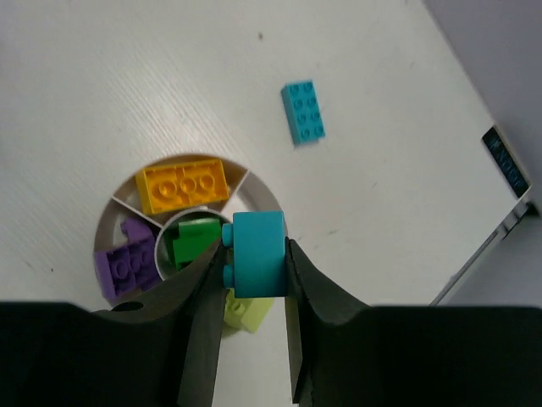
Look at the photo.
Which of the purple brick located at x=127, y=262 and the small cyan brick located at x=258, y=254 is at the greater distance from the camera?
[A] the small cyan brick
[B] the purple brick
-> B
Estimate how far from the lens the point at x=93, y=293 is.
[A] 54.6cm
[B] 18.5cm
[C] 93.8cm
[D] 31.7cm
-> D
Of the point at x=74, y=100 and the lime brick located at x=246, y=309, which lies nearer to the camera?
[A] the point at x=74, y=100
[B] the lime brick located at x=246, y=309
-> B
